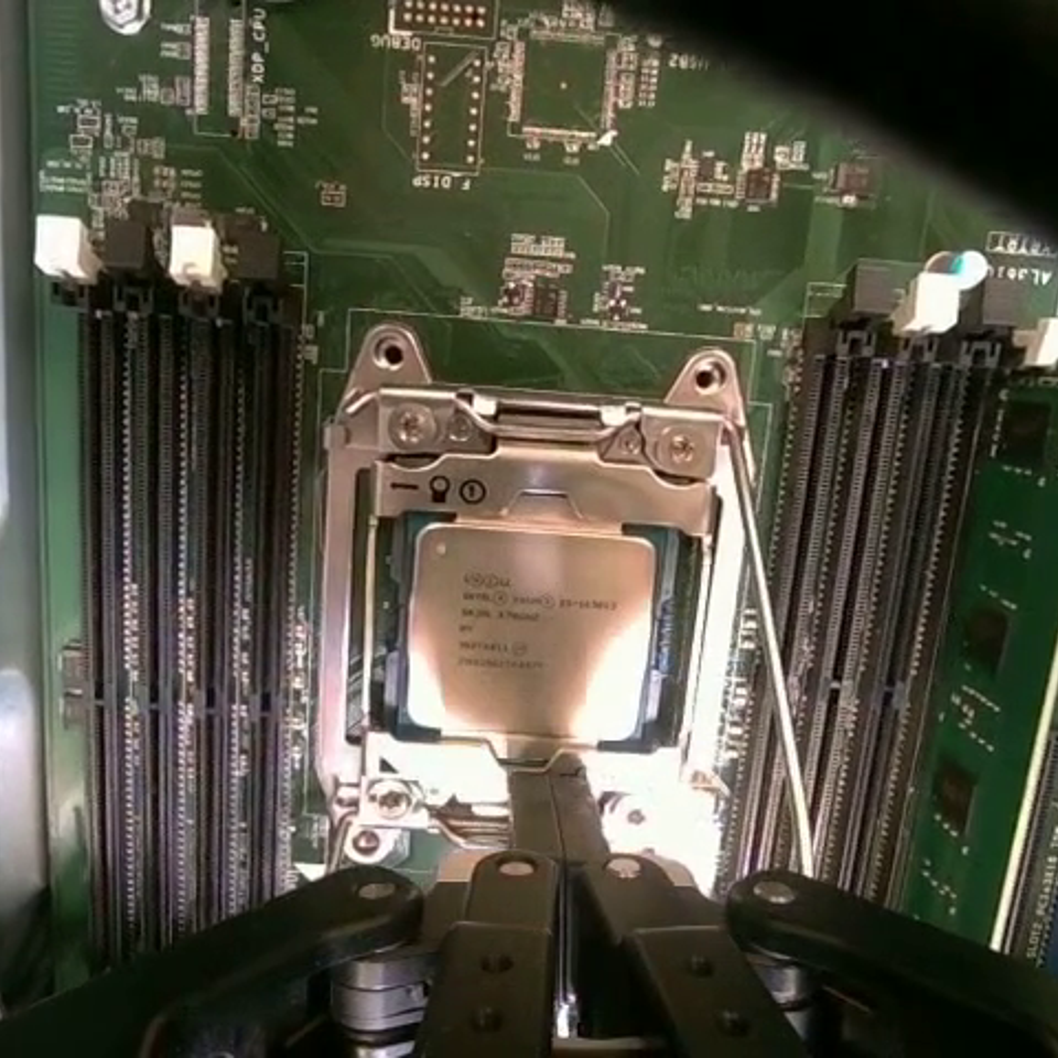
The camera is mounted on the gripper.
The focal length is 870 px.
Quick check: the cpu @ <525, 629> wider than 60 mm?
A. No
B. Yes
A
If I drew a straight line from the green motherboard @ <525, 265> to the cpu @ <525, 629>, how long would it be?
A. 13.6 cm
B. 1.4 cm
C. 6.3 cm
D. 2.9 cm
C
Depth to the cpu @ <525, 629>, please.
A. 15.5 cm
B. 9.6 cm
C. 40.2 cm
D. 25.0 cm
A
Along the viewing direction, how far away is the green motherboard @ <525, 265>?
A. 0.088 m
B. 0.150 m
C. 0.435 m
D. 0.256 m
B
